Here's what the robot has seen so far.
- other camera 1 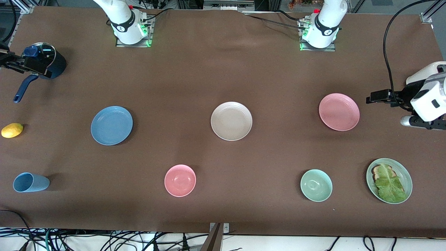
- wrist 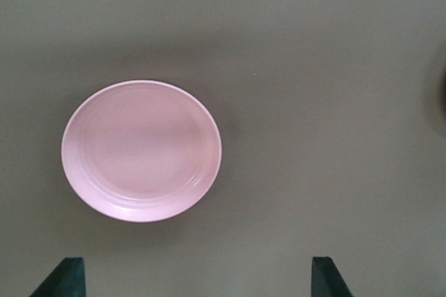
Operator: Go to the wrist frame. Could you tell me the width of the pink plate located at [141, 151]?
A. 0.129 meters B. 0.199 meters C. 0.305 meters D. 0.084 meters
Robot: B.
